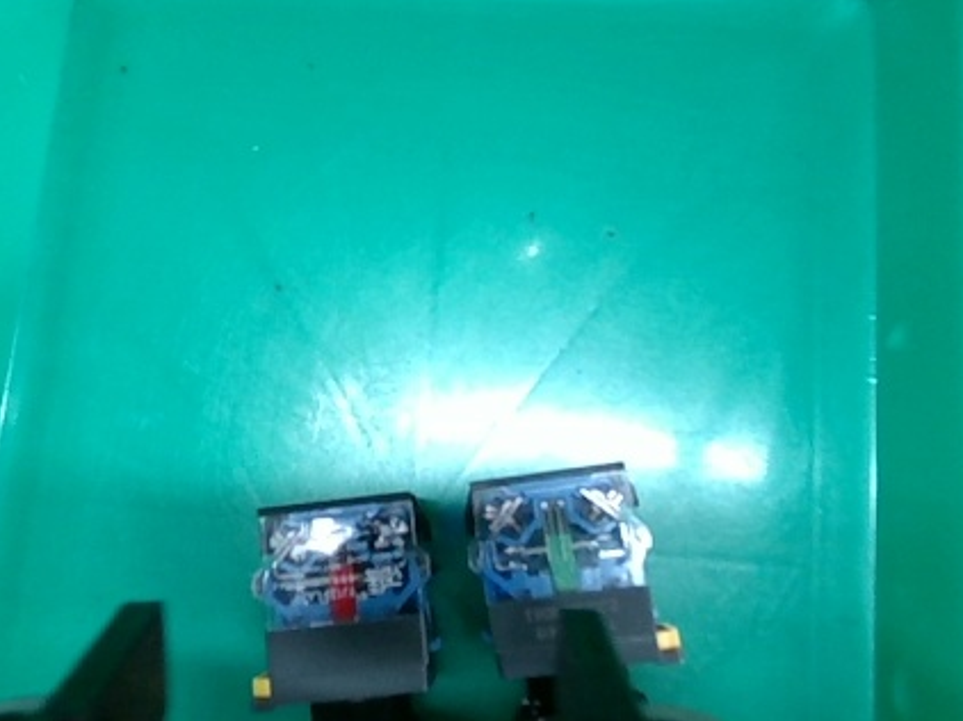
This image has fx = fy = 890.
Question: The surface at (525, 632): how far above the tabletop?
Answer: Its height is 2.6 cm.

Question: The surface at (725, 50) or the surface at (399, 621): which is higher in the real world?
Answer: It's the surface at (399, 621).

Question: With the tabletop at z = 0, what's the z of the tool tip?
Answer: The drop is 4.1 cm.

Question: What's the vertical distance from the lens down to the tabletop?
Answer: The camera is at 21.2 cm.

